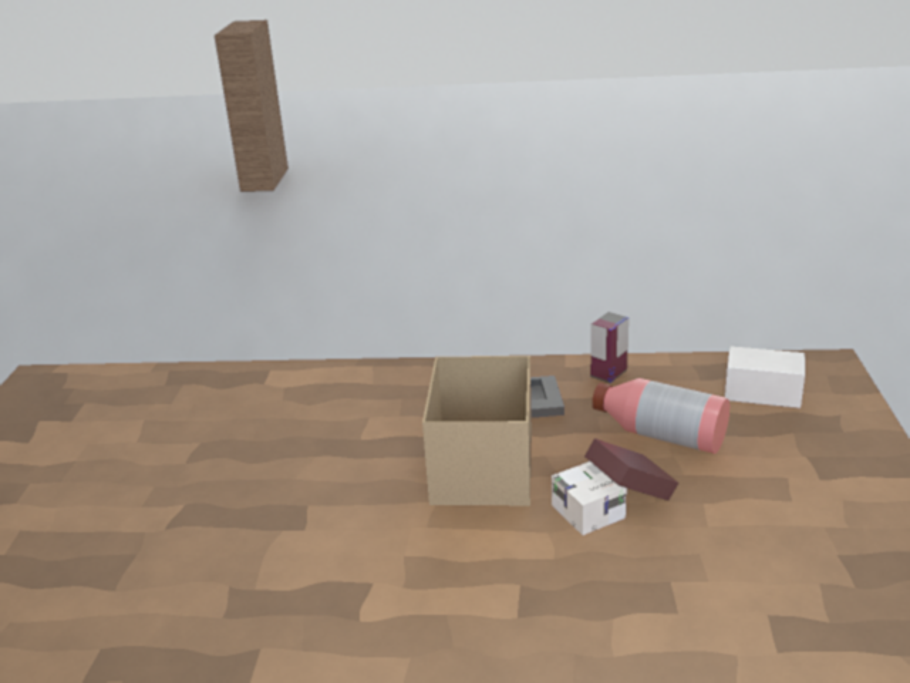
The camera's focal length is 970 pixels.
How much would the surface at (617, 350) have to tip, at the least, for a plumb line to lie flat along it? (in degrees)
0 degrees
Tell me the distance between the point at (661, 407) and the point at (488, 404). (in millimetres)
181 mm
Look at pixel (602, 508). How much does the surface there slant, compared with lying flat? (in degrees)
90 degrees
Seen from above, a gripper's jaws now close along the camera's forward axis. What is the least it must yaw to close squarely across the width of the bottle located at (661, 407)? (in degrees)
30 degrees
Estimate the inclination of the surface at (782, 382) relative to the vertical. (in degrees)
0 degrees
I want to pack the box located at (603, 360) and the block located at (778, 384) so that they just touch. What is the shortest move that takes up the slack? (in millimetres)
115 mm
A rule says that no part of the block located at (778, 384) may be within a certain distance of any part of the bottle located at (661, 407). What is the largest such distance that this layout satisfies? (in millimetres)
67 mm
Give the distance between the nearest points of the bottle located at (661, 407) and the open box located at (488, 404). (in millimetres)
66 mm
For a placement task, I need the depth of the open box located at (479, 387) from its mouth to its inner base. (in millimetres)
94 mm
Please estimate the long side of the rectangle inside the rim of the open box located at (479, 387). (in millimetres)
123 mm
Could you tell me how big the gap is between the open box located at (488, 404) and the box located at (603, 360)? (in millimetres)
135 mm
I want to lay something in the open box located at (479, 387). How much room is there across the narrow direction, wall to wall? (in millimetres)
95 mm
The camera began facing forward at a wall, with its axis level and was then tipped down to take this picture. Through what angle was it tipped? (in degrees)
28 degrees
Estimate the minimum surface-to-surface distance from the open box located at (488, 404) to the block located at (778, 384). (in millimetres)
224 mm
